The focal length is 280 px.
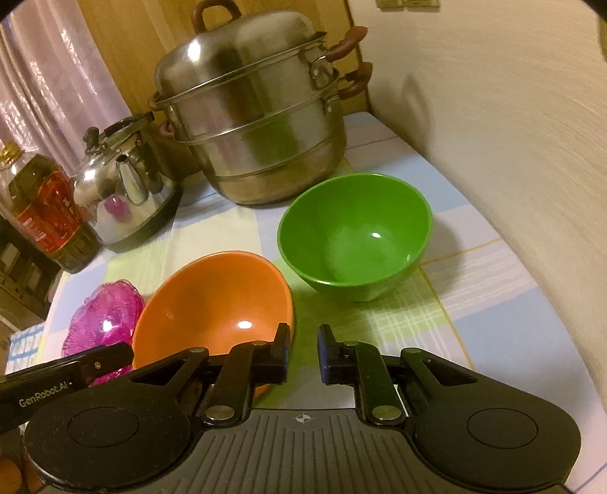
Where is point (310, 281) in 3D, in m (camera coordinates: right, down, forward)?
(0.006, 0.014, 0.232)

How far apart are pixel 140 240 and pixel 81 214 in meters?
0.151

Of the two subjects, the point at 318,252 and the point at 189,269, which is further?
the point at 318,252

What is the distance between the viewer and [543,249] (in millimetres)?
223

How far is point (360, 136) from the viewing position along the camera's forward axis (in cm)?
51.8

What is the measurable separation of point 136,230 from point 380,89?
1.857ft

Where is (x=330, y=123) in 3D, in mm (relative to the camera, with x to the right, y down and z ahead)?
(41, -204, 379)

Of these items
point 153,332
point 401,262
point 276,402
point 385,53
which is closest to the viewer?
point 153,332

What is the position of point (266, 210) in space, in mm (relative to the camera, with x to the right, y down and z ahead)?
(-57, -84, 448)

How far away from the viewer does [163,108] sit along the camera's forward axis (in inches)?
13.55

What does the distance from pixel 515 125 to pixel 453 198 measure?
157mm

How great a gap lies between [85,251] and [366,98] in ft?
2.447

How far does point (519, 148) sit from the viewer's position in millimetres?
211

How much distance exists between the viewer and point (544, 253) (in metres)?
0.223

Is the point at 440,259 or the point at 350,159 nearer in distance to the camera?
the point at 440,259

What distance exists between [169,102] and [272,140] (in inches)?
6.39

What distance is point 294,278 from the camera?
345 millimetres

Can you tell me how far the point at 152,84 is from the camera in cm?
44.7

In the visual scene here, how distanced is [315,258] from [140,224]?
37.4 centimetres

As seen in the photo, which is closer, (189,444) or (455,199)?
(189,444)

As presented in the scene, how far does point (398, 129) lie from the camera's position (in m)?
0.501

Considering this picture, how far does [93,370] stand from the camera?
0.139 metres

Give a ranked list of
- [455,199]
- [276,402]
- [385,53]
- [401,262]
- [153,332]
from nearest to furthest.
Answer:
1. [153,332]
2. [276,402]
3. [401,262]
4. [455,199]
5. [385,53]
